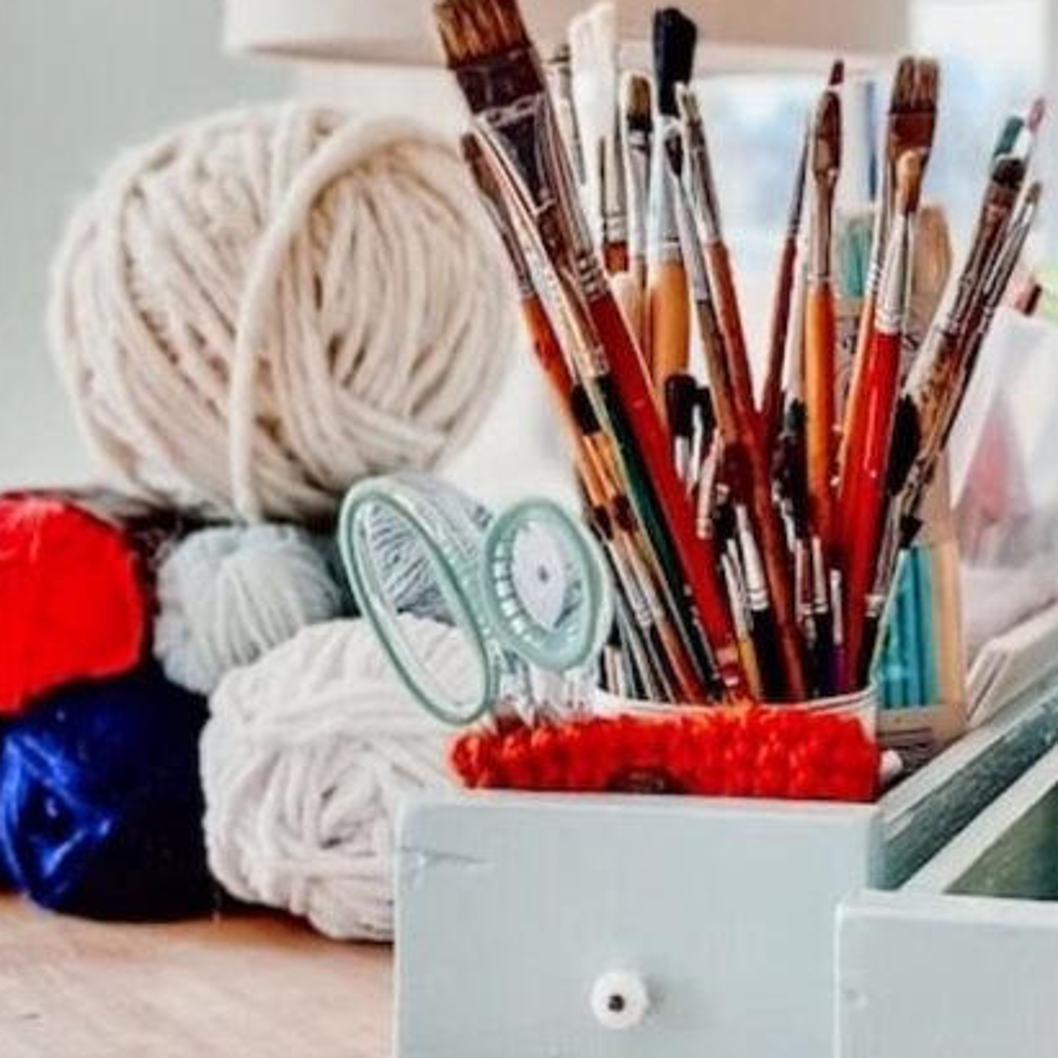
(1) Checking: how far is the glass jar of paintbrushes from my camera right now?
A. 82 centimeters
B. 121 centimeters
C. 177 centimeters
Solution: B. 121 centimeters
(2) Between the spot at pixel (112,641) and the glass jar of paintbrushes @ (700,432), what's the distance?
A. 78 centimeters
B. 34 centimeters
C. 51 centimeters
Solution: B. 34 centimeters
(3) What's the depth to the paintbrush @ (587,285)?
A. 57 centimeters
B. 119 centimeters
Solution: B. 119 centimeters
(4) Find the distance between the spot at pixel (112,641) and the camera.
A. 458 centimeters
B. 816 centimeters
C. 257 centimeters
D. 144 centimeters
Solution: D. 144 centimeters
